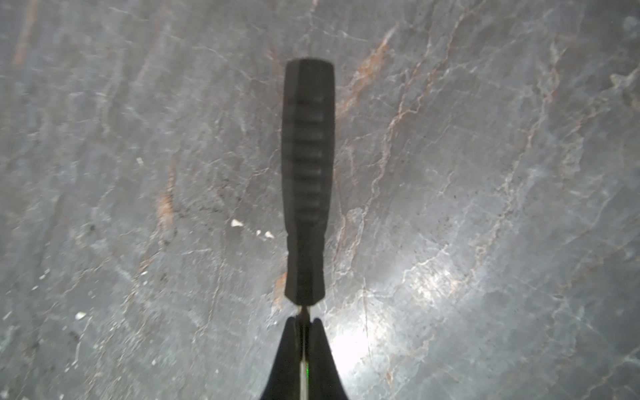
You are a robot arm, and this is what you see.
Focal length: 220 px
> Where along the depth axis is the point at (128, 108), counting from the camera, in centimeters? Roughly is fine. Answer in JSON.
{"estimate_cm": 16}
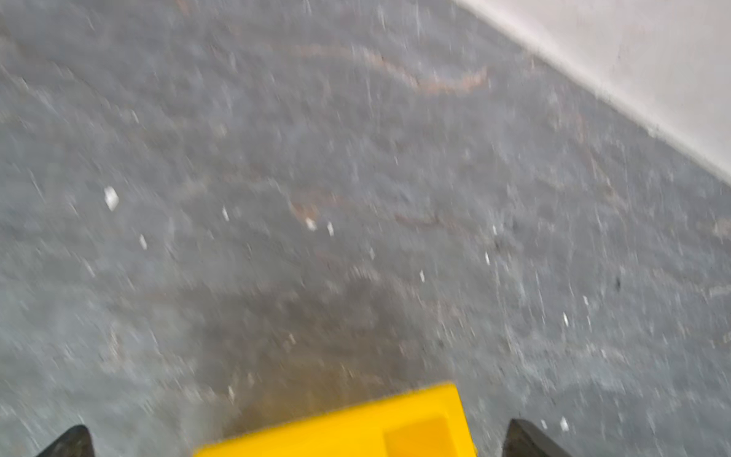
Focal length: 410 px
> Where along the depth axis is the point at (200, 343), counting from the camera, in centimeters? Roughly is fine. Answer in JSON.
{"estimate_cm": 23}
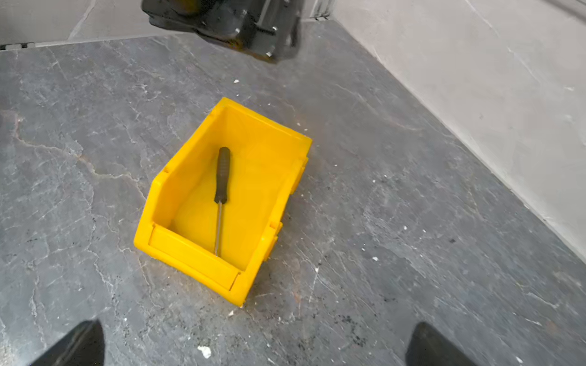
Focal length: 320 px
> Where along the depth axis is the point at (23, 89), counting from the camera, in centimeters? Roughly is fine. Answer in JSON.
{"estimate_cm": 39}
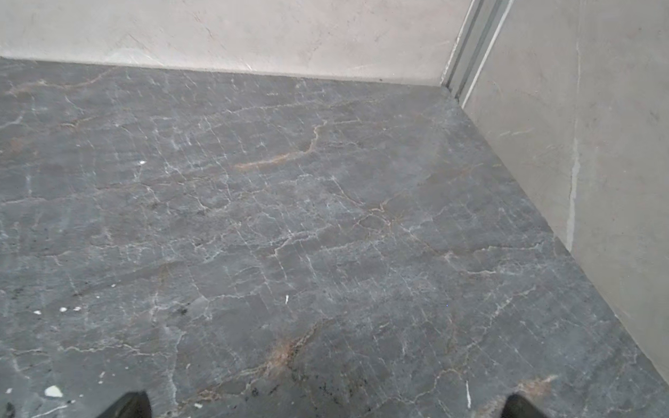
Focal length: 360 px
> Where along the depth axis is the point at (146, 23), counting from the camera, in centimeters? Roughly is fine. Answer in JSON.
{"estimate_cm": 40}
